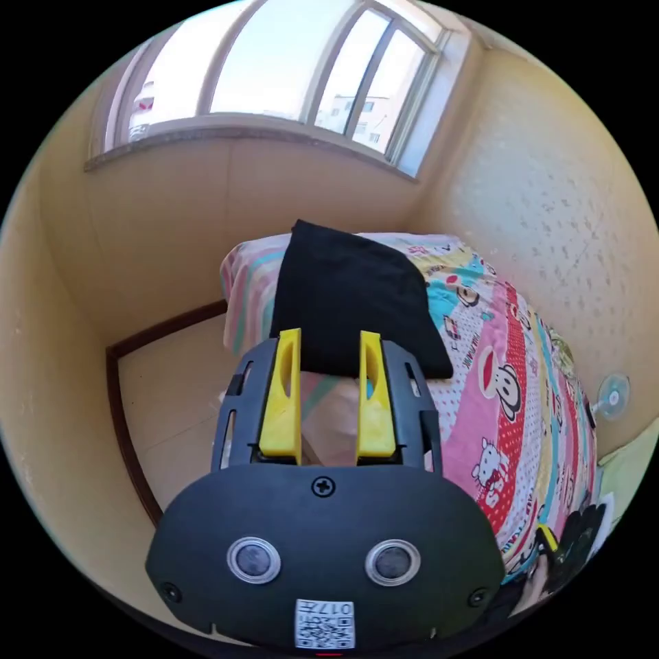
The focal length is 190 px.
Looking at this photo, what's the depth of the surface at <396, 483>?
roughly 0.046 metres
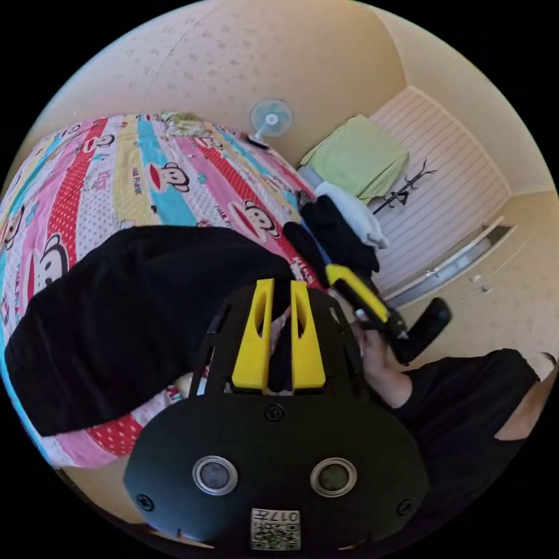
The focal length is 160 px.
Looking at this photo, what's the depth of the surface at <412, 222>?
roughly 1.918 metres
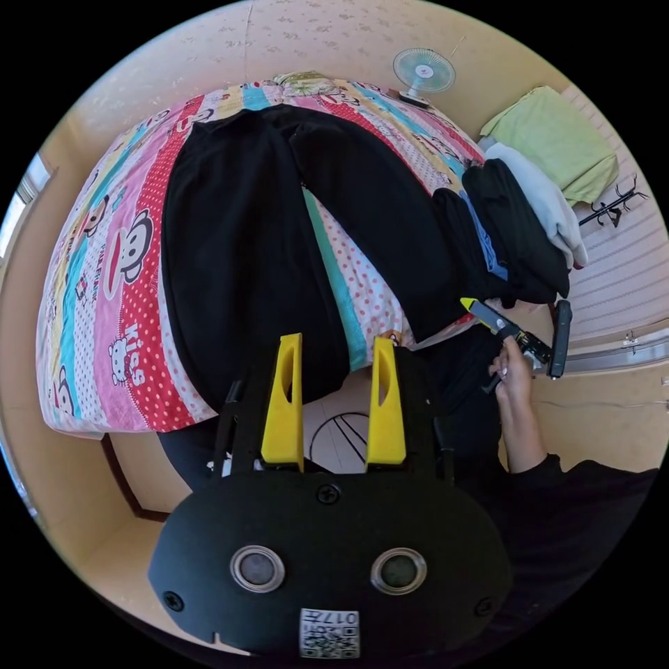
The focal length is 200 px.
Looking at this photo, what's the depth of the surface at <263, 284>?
roughly 0.309 metres
